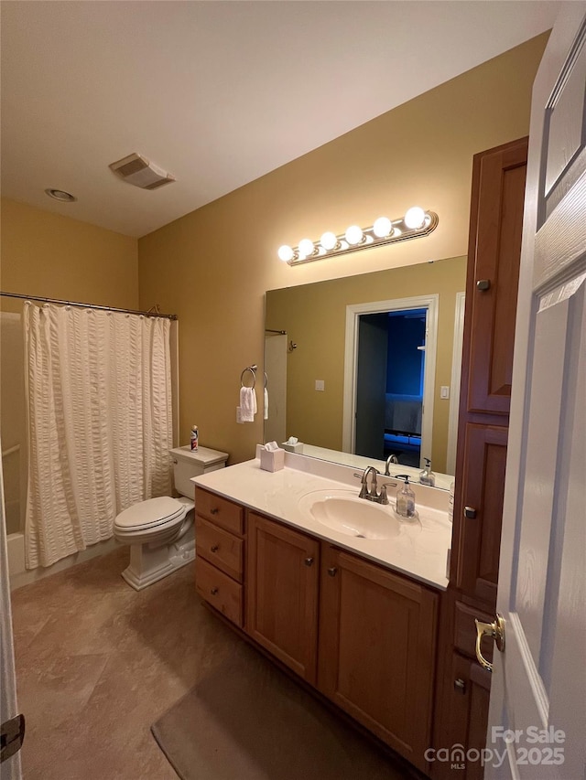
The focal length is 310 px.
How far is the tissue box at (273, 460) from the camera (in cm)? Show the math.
Endpoints: (259, 460), (284, 460)
Physical span ≈ 15.2 cm
Span in the image = 284 - 259 = 25 px
Depth = focal length × physical span / span in the image = 310 × 15.2 / 25 = 188.5 cm
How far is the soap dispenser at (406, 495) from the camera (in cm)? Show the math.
Endpoints: (406, 476), (406, 518)
Physical span ≈ 18.2 cm
Span in the image = 518 - 476 = 42 px
Depth = focal length × physical span / span in the image = 310 × 18.2 / 42 = 134.3 cm
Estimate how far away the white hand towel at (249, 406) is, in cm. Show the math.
Endpoints: (247, 386), (248, 422)
Physical span ≈ 23.5 cm
Span in the image = √((248 - 247)² + (422 - 386)²) = 36 px
Depth = focal length × physical span / span in the image = 310 × 23.5 / 36 = 202.4 cm
